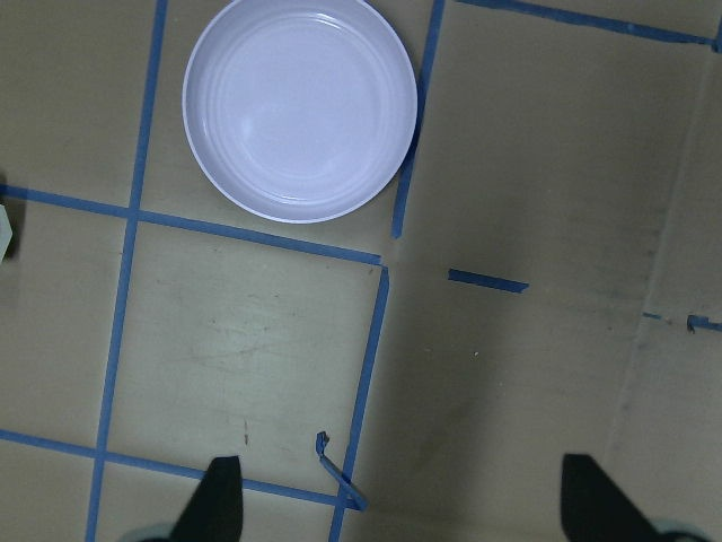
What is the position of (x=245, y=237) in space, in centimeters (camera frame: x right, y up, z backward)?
(-11.2, 3.0, -48.4)

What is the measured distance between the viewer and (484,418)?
19.64 inches

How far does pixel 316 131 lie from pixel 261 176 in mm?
64

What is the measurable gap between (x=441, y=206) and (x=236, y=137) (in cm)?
19.5

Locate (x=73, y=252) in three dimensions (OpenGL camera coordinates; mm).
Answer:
(-275, 17, -490)

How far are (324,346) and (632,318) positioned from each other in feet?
0.944

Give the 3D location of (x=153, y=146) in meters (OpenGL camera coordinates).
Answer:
(-0.193, 0.113, -0.476)

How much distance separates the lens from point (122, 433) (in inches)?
20.13

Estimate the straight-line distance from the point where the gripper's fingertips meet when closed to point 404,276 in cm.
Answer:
32.9

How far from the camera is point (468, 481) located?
1.664ft

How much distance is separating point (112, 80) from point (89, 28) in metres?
0.049

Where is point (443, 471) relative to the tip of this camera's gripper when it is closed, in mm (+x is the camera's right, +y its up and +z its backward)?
(64, -137, -346)

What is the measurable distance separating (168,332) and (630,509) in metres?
0.454

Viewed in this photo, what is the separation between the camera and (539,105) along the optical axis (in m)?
0.463

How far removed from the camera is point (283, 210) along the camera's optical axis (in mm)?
464

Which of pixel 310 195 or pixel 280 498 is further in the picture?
pixel 280 498

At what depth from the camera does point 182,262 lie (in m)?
0.489

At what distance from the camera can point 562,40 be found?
45.6cm

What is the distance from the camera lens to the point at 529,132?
466 mm

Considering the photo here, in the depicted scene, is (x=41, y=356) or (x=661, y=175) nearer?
(x=661, y=175)

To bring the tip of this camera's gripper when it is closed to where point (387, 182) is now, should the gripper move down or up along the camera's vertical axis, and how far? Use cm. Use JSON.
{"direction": "up", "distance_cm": 13.5}

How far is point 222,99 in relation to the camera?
0.462 metres

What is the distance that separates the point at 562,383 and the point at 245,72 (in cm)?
40.6

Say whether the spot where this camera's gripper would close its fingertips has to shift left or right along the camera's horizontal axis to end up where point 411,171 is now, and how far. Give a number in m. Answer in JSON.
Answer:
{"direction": "right", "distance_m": 0.029}

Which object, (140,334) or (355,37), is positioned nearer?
(355,37)
